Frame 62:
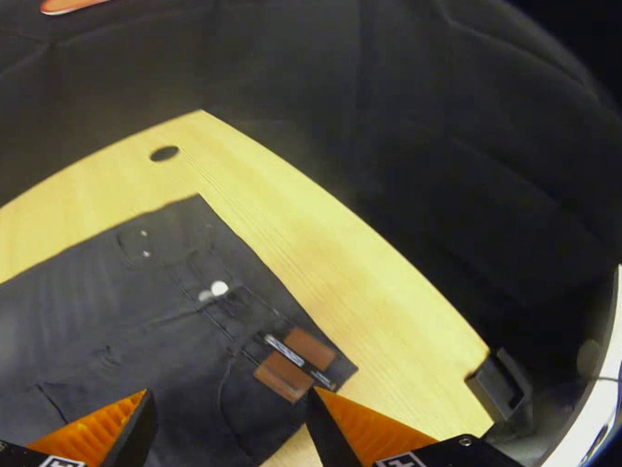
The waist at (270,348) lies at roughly 22.6 cm from the camera.
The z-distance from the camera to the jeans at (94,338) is 21.0 cm.
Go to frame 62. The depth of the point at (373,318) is 26.5 cm.
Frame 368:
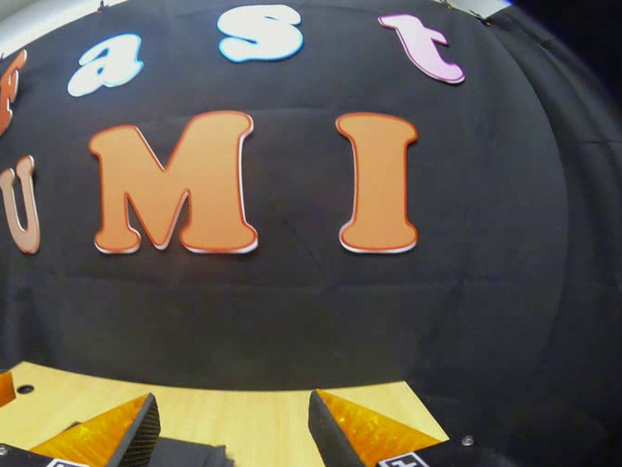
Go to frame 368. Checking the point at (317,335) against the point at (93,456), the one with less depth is the point at (93,456).
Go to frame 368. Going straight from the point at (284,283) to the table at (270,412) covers 30.9 cm.
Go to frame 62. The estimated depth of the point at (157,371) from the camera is 19.9 cm.
